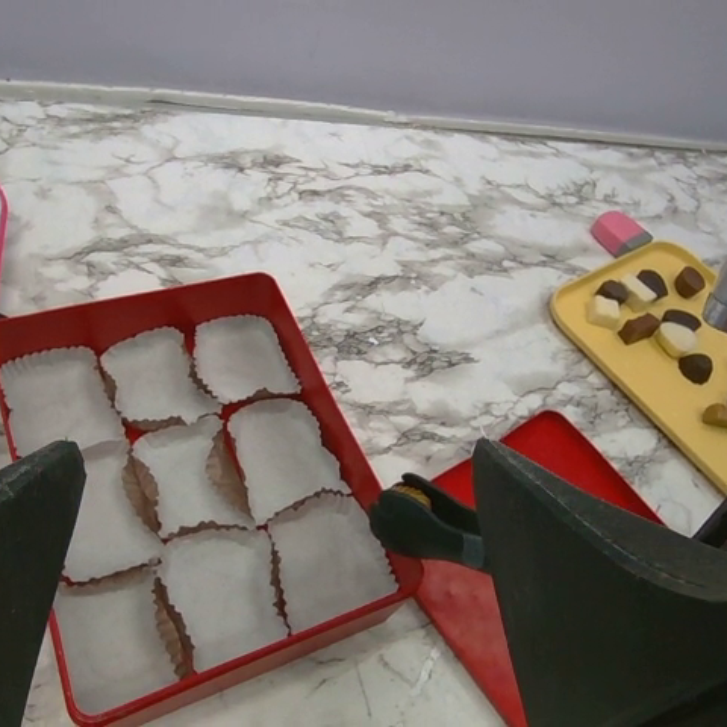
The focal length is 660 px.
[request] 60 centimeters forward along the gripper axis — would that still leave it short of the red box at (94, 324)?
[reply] no
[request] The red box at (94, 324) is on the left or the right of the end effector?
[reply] left
